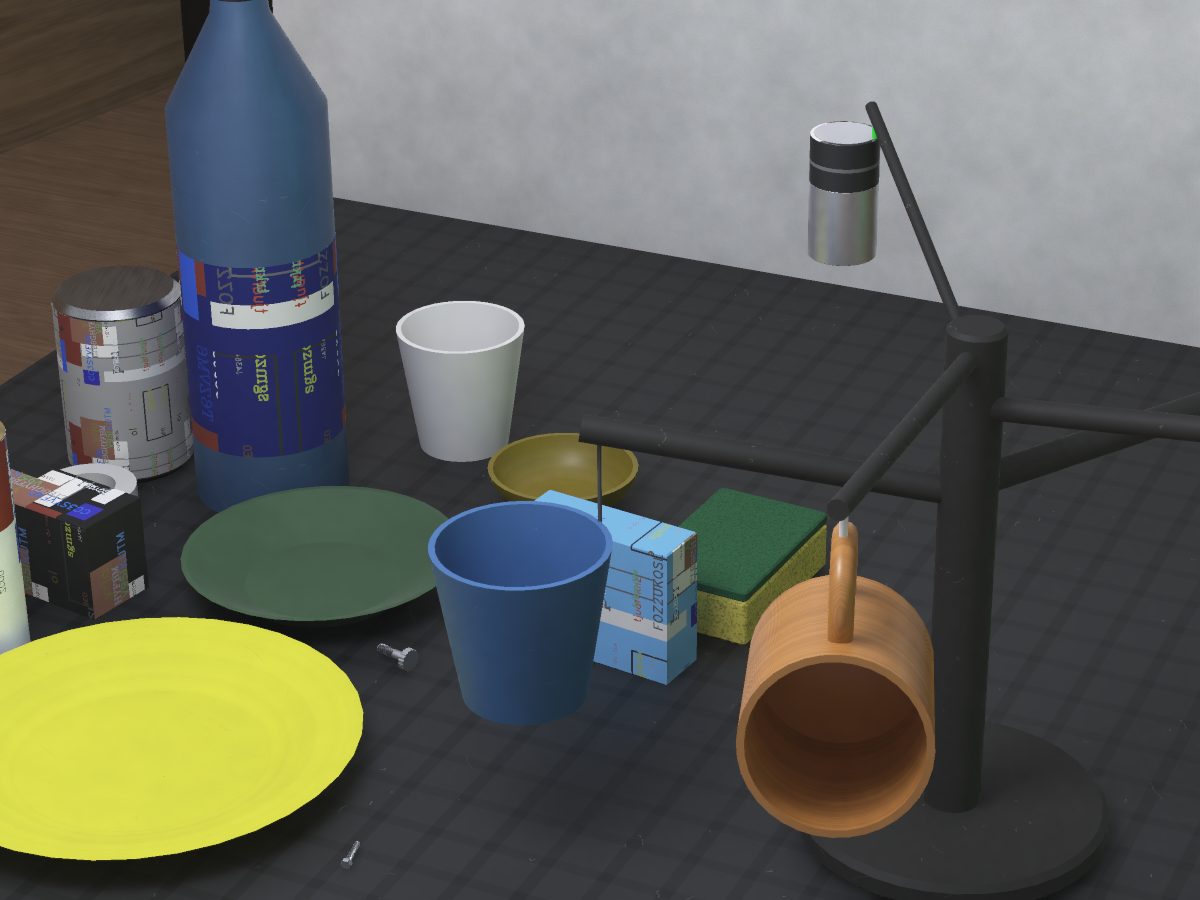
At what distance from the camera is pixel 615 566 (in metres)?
1.41

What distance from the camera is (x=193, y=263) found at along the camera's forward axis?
1.53 meters

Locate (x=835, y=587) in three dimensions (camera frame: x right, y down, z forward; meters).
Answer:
(0.088, 0.051, 1.040)

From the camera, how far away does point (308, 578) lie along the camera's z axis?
59.69 inches

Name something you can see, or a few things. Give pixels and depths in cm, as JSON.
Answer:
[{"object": "box", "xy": [77, 539], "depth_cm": 146.8}, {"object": "can", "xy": [123, 370], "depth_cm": 159.0}]

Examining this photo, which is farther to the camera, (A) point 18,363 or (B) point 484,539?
(A) point 18,363

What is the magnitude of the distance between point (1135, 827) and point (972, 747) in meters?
0.09

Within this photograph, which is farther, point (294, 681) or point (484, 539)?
point (294, 681)

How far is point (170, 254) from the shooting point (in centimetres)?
409.9

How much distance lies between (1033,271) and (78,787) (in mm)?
761

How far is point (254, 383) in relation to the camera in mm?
1546

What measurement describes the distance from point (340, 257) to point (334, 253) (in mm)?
375

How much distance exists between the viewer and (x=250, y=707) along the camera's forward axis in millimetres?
1397

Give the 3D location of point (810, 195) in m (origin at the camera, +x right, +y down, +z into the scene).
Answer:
(0.099, -0.120, 1.320)

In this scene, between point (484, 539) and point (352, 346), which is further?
point (352, 346)

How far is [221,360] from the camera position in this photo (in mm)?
1544

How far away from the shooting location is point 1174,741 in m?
1.37

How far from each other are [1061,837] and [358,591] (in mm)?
422
